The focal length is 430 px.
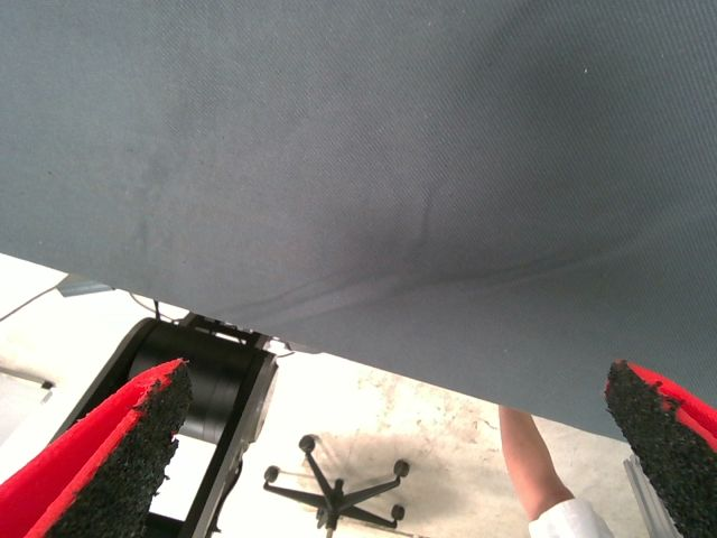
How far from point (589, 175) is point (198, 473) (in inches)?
16.88

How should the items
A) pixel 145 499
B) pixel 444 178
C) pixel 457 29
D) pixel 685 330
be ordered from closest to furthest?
pixel 145 499 → pixel 457 29 → pixel 444 178 → pixel 685 330

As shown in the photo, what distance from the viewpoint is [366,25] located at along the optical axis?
134mm

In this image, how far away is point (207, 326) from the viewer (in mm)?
558

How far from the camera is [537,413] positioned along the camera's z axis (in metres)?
0.224

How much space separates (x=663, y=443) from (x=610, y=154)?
0.340 ft

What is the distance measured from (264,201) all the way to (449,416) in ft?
5.055

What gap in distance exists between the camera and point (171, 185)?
0.176m

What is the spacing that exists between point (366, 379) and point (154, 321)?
3.555 ft

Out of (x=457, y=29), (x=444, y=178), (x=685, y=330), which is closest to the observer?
(x=457, y=29)

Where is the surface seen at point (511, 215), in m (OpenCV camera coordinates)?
(0.057, -0.023, 0.164)

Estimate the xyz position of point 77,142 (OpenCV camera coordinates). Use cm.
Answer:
(-11.3, -5.3, 17.0)

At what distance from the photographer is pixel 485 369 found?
0.212 meters

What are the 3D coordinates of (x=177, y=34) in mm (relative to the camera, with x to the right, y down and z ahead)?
(-61, -81, 142)

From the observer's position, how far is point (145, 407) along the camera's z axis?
0.078 m

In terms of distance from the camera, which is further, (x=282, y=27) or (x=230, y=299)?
(x=230, y=299)

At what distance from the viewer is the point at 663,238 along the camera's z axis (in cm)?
16.1

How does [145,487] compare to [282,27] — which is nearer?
[145,487]

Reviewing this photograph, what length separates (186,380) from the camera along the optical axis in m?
0.096

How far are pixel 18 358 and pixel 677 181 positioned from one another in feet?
7.027

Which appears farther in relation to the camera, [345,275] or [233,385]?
[233,385]

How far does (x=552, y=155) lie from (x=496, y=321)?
3.02 inches

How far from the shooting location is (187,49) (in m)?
0.145
